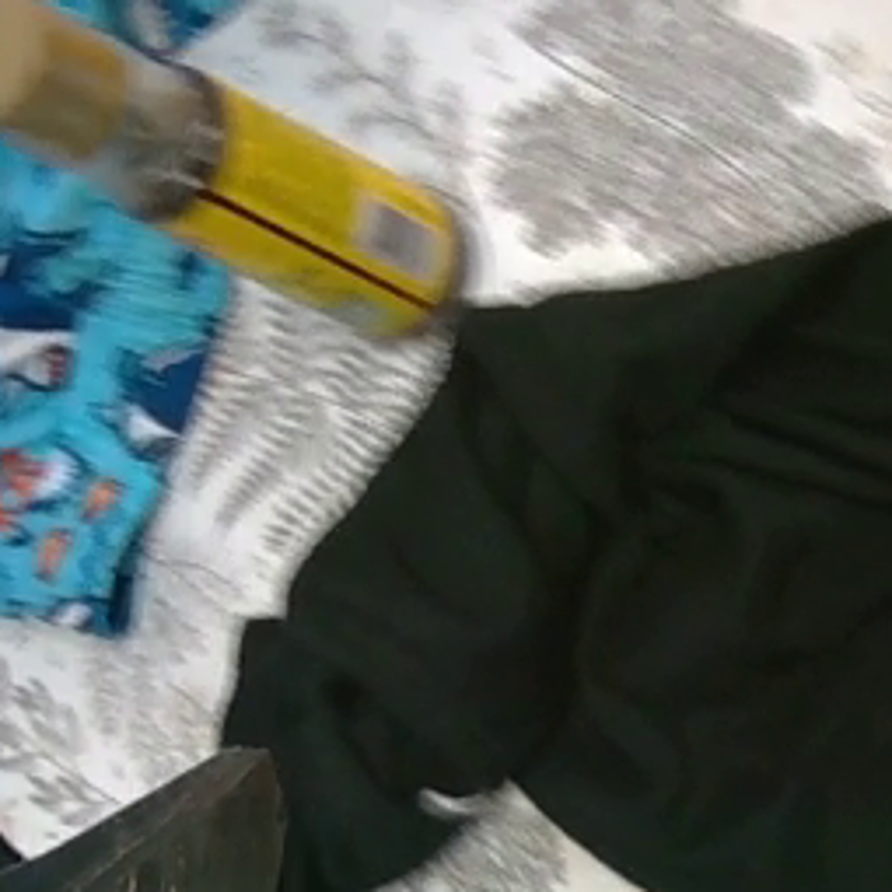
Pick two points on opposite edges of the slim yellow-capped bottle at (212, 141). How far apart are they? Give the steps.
Physical size ~ 3.4 cm
Edge pixels: (168, 228), (237, 94)
Size in the image = sqrt((237 - 168)**2 + (228 - 94)**2) = 151 px
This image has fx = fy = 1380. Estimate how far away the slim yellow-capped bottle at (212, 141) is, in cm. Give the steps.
Distance = focal length * physical size / size in the image = 1380 * 3.4 / 151 = 31.1 cm
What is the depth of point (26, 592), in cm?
43.0
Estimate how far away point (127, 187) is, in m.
0.296
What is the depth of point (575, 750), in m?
0.344
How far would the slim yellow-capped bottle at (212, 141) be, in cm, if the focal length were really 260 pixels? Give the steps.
Distance = focal length * physical size / size in the image = 260 * 3.4 / 151 = 5.9 cm
